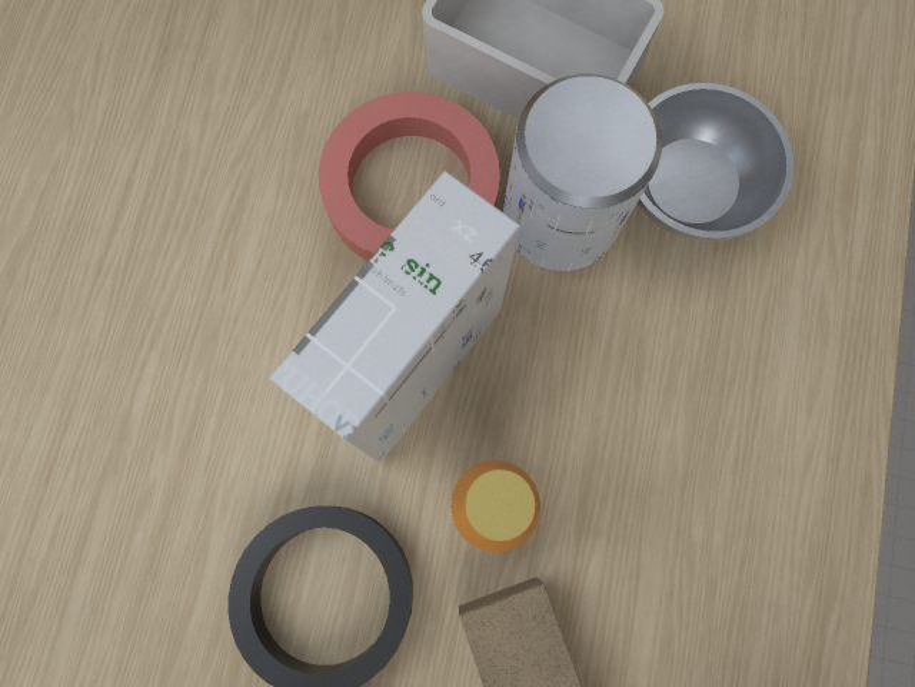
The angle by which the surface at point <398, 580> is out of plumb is 90 degrees.
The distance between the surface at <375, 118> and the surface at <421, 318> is 20.6 cm.
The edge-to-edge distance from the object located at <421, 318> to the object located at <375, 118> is 0.5 cm.
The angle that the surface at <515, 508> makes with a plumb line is 90 degrees.
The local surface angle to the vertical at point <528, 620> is 90 degrees.
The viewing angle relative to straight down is 12 degrees.
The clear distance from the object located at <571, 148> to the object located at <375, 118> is 0.5 cm.
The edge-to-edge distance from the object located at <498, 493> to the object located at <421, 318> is 4.4 cm.
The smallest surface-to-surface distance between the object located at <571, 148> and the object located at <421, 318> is 3.6 cm.
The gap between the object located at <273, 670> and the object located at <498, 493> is 3.4 cm.
